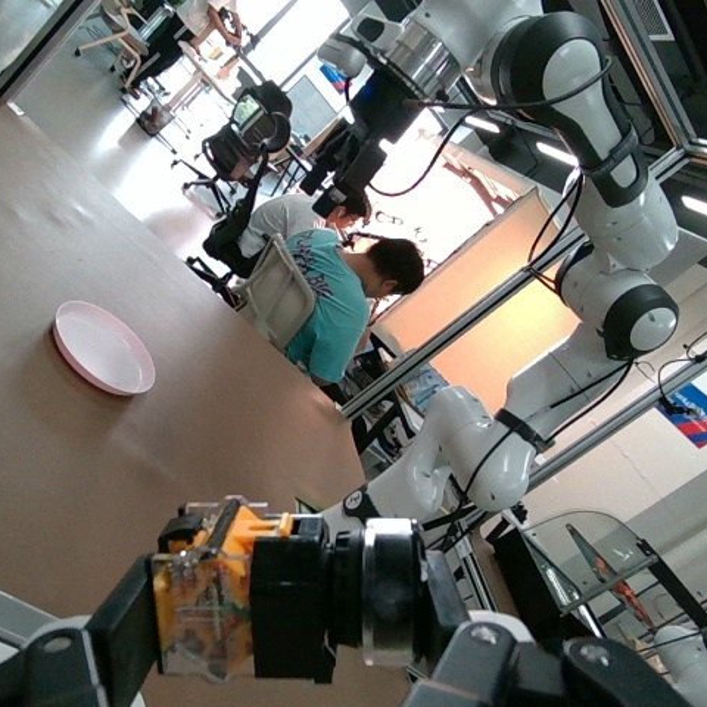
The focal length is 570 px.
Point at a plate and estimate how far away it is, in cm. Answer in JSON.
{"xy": [99, 345], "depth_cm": 91.5}
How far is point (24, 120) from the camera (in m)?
1.278
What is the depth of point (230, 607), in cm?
14.0
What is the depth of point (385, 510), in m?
1.020
